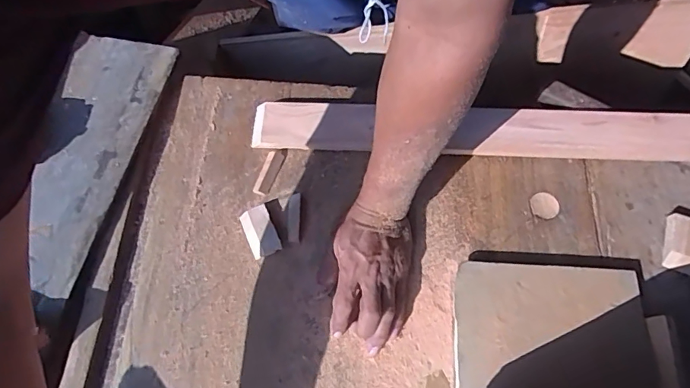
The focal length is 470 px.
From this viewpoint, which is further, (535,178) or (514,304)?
(535,178)

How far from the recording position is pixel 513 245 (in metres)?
0.552

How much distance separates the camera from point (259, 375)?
493 millimetres

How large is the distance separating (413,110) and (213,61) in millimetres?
631

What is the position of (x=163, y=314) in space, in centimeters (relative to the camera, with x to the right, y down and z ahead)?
(-20.1, 13.4, 51.8)

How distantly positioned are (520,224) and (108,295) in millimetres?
489

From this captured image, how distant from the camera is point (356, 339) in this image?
51.0 centimetres

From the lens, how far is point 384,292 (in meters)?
0.491

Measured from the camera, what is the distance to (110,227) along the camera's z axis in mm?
553

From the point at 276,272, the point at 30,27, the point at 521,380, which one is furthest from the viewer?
the point at 276,272

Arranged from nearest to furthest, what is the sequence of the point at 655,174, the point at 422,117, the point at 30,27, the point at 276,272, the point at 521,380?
the point at 30,27 → the point at 422,117 → the point at 521,380 → the point at 276,272 → the point at 655,174

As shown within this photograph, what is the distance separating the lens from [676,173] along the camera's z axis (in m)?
0.600

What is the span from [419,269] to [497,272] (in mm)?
86

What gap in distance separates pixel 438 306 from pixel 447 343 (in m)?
0.040

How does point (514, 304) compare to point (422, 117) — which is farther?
point (514, 304)

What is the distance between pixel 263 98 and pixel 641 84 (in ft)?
2.667

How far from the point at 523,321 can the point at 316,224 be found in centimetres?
25.4

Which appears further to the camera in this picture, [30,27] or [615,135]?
[615,135]

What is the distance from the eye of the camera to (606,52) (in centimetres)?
94.1

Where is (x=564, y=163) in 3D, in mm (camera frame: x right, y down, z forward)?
(279, -39, 593)

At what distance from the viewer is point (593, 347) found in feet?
1.611

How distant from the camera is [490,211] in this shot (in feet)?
1.867

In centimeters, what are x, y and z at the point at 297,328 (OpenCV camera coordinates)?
(-5.2, 14.7, 51.2)
